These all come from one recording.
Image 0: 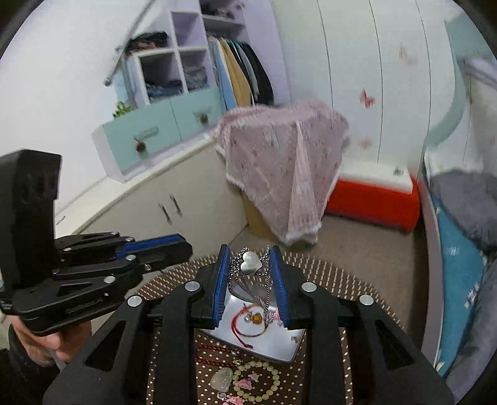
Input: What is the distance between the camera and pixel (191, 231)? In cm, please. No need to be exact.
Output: 100
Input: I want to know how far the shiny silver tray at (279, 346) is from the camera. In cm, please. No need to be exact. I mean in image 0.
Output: 22
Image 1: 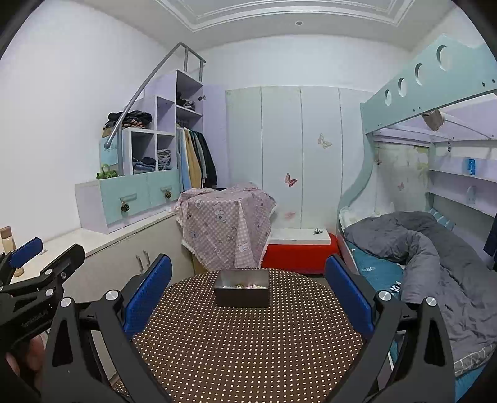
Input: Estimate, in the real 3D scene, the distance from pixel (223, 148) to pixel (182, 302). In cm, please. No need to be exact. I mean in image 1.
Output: 160
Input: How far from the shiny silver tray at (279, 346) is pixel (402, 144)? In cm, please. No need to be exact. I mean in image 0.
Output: 152
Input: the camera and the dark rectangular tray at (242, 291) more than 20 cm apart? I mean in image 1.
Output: yep
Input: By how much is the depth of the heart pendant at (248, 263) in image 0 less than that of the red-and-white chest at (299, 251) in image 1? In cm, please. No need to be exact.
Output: 146
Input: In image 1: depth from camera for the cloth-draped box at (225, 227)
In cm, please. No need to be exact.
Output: 127
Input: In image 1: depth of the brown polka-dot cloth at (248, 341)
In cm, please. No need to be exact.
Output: 34
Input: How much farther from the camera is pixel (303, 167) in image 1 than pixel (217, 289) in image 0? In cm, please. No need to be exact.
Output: 170
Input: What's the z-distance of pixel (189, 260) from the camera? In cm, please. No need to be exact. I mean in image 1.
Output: 142
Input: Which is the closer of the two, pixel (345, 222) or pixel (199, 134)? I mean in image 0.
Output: pixel (199, 134)
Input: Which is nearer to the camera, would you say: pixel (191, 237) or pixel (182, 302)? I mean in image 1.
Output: pixel (182, 302)
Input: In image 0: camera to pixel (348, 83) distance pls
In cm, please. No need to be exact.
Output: 104
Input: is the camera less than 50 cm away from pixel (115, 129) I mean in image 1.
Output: nope
